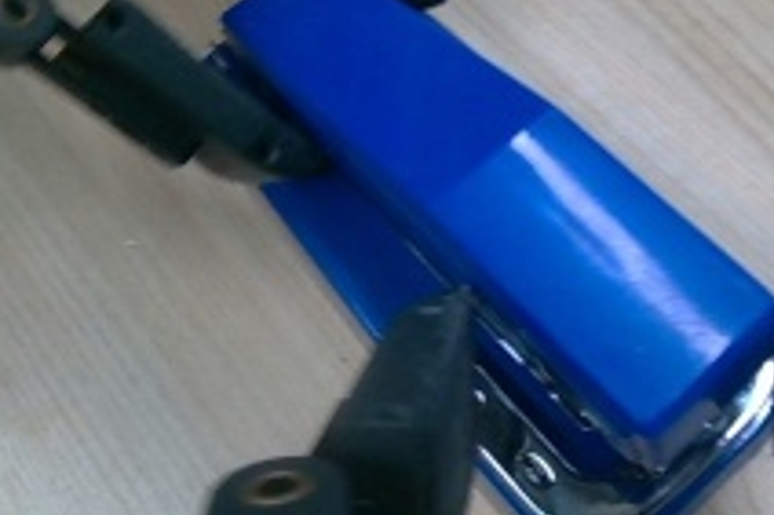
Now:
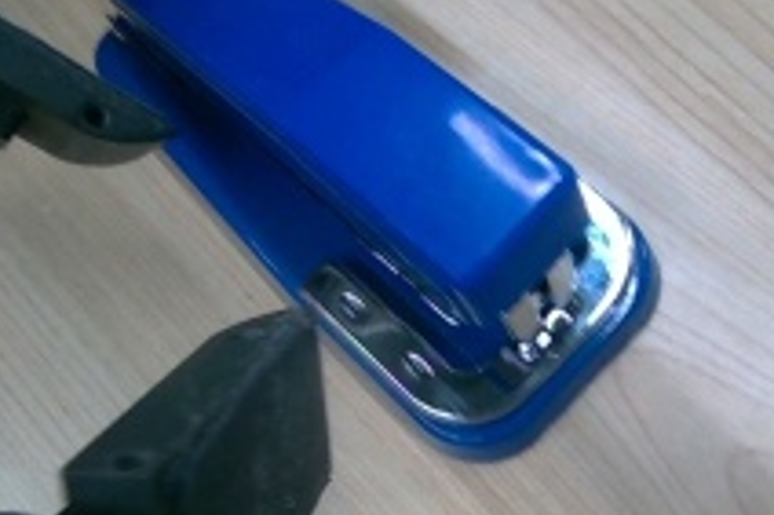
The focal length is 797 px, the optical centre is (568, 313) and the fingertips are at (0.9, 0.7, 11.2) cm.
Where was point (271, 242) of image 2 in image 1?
[374, 305]
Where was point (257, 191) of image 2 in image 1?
[365, 249]
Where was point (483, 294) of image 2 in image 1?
[660, 435]
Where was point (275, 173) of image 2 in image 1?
[391, 236]
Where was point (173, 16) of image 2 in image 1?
[301, 64]
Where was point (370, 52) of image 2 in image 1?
[533, 135]
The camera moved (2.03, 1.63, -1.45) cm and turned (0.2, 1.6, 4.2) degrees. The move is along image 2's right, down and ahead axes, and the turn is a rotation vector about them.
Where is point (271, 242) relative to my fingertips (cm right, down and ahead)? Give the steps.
In image 1: (374, 305)
Lens distortion: small
Without the rotation = (374, 305) rotated by (-0.2, -1.6, -4.2) degrees = (350, 323)
Shift in y = 323 - 242 = 81 px
Pixels from centre = 323 - 313 = 10 px
Depth = (focal length · move down - pixels from centre · move ahead) / shift = (797 · 1.63 - 10 · (-1.45)) / 81 = (1299.11 - (-14.5)) / 81 = 1313.61 / 81 = 16.2 cm
Right of the camera = (x - centre x) · depth / focal length = (271 - 568) · 16.2 / 797 = -6.0 cm
Down from the camera = (y - centre y) · depth / focal length = (242 - 313) · 16.2 / 797 = -1.4 cm
From the fingertips = (right, down, depth) - fingertips = (-6.0, -1.4, 16.2) - (0.9, 0.7, 11.2) = (-6.9, -2.1, 5.0) cm
Between the fingers? no
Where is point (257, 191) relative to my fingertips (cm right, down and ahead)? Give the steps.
In image 1: (365, 249)
Lens distortion: small
Without the rotation = (365, 249) rotated by (-0.2, -1.6, -4.2) degrees = (337, 267)
Shift in x = 337 - 257 = 80 px
Pixels from centre = 337 - 568 = -231 px
Depth = (focal length · move right - pixels from centre · move ahead) / shift = (797 · 2.03 - (-231) · (-1.45)) / 80 = (1617.91 - 334.95) / 80 = 1282.96 / 80 = 16.0 cm
Right of the camera = (x - centre x) · depth / focal length = (257 - 568) · 16.0 / 797 = -6.2 cm
Down from the camera = (y - centre y) · depth / focal length = (191 - 313) · 16.0 / 797 = -2.4 cm
From the fingertips = (right, down, depth) - fingertips = (-6.2, -2.4, 16.0) - (0.9, 0.7, 11.2) = (-7.1, -3.1, 4.8) cm
Between the fingers? no
